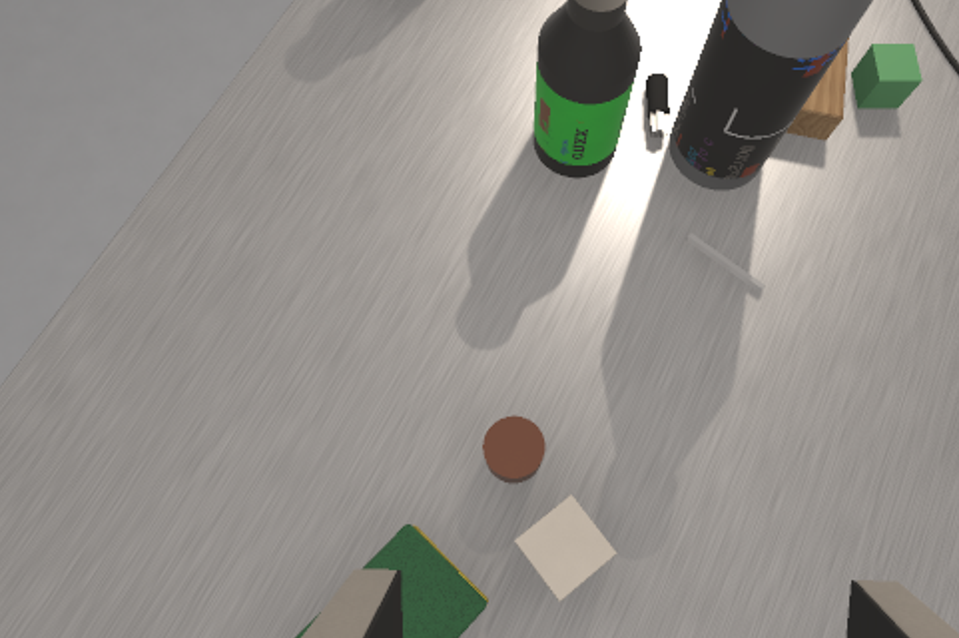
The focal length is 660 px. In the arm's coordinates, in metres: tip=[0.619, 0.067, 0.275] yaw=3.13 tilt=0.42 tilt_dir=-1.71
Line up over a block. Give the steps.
Block: pixel (565, 547)
Where the gripper would land: (558, 575)
Gap right in the picture ≈ 0.004 m
Gap up in the picture ≈ 0.014 m
Picture right, in the arm's axes = (cos(yaw), sin(yaw)) = (cos(3.13), sin(3.13)) = (-1.000, 0.012)
Picture up, in the arm's axes = (-sin(yaw), cos(yaw)) = (-0.012, -1.000)
Move = gap right × picture right + gap up × picture up = 0.004 × (-1.000, 0.012) + 0.014 × (-0.012, -1.000) = (-0.004, -0.014) m
Goal = tip + move = (0.619, 0.067) + (-0.004, -0.014) = (0.615, 0.053) m
Length of the move = √((-0.004)² + (-0.014)²) = 0.015 m
Lined up to begin with (within 0.02 m)? 0.015 < 0.02, so yes
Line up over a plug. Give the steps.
Plug: pixel (658, 104)
Where the gripper would land: (558, 575)
Gap right in the picture ≈ 0.065 m
Gap up in the picture ≈ 0.299 m
Picture right, in the arm's axes = (cos(yaw), sin(yaw)) = (cos(3.13), sin(3.13)) = (-1.000, 0.012)
Picture up, in the arm's axes = (-sin(yaw), cos(yaw)) = (-0.012, -1.000)
Move = gap right × picture right + gap up × picture up = 0.065 × (-1.000, 0.012) + 0.299 × (-0.012, -1.000) = (-0.069, -0.298) m
Goal = tip + move = (0.619, 0.067) + (-0.069, -0.298) = (0.550, -0.231) m
Length of the move = √((-0.069)² + (-0.298)²) = 0.306 m
Lined up to begin with (within 0.02 m)? 0.306 ≥ 0.02, so no
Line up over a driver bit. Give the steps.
Driver bit: pixel (724, 262)
Where the gripper would land: (558, 575)
Gap right in the picture ≈ 0.106 m
Gap up in the picture ≈ 0.190 m
Picture right, in the arm's axes = (cos(yaw), sin(yaw)) = (cos(3.13), sin(3.13)) = (-1.000, 0.012)
Picture up, in the arm's axes = (-sin(yaw), cos(yaw)) = (-0.012, -1.000)
Move = gap right × picture right + gap up × picture up = 0.106 × (-1.000, 0.012) + 0.190 × (-0.012, -1.000) = (-0.108, -0.189) m
Goal = tip + move = (0.619, 0.067) + (-0.108, -0.189) = (0.511, -0.122) m
Length of the move = √((-0.108)² + (-0.189)²) = 0.218 m
Lined up to begin with (within 0.02 m)? 0.218 ≥ 0.02, so no
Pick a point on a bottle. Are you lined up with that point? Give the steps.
Bottle: pixel (585, 72)
Where the gripper would land: (558, 575)
Gap right in the picture ≈ 0.006 m
Gap up in the picture ≈ 0.253 m
Picture right, in the arm's axes = (cos(yaw), sin(yaw)) = (cos(3.13), sin(3.13)) = (-1.000, 0.012)
Picture up, in the arm's axes = (-sin(yaw), cos(yaw)) = (-0.012, -1.000)
Move = gap right × picture right + gap up × picture up = 0.006 × (-1.000, 0.012) + 0.253 × (-0.012, -1.000) = (-0.009, -0.253) m
Goal = tip + move = (0.619, 0.067) + (-0.009, -0.253) = (0.610, -0.186) m
Length of the move = √((-0.009)² + (-0.253)²) = 0.253 m
Lined up (within 0.02 m)? 0.253 ≥ 0.02, so no
